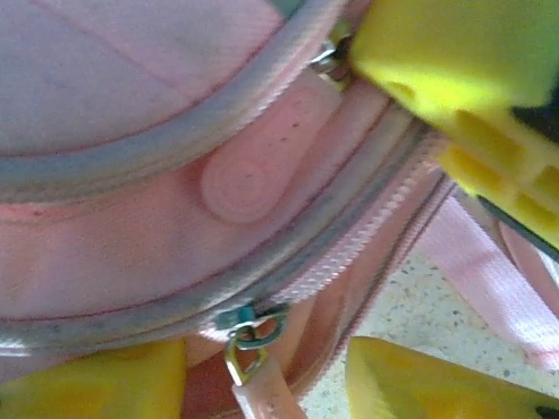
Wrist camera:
**Question:** What's the camera's distance to the spot at pixel <443, 176>?
**Answer:** 0.097 metres

**Question:** Is the gap between the camera and the spot at pixel <349, 40> smaller than 0.2 metres?
**Answer:** yes

**Question:** Estimate how far from the lens the spot at pixel <227, 231> is.
**Answer:** 0.079 metres

